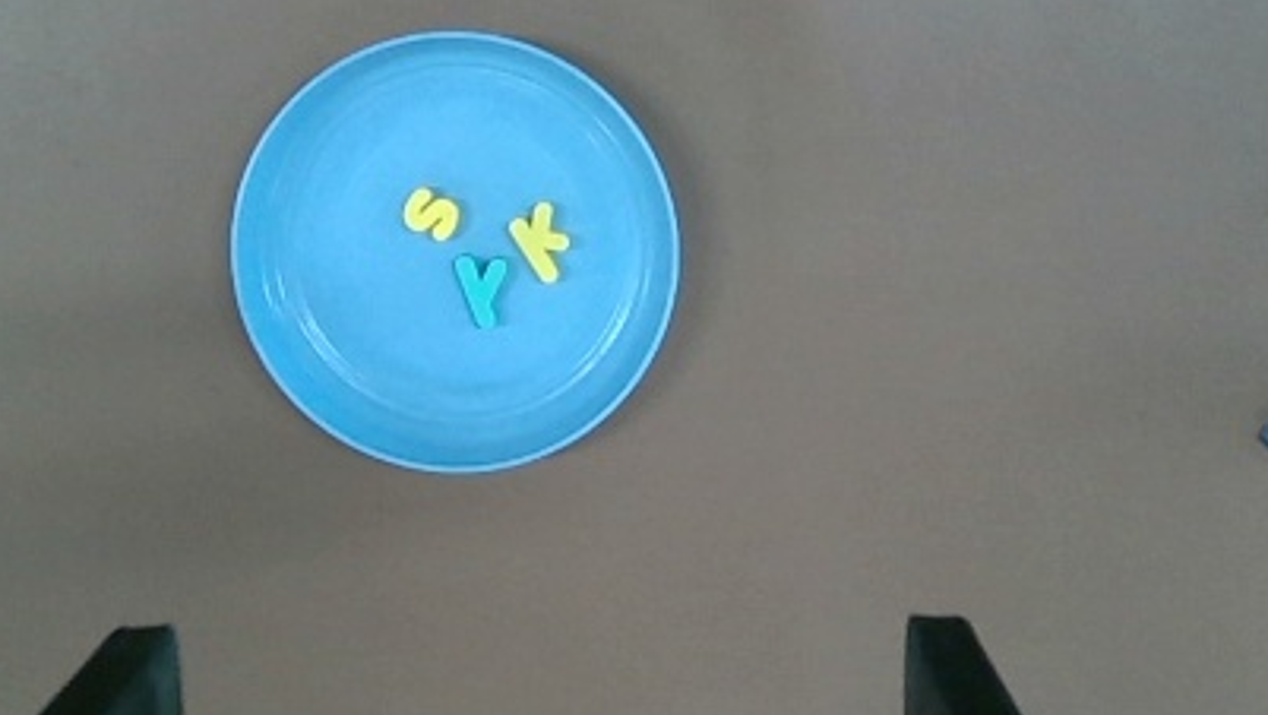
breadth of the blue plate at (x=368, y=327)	197 millimetres
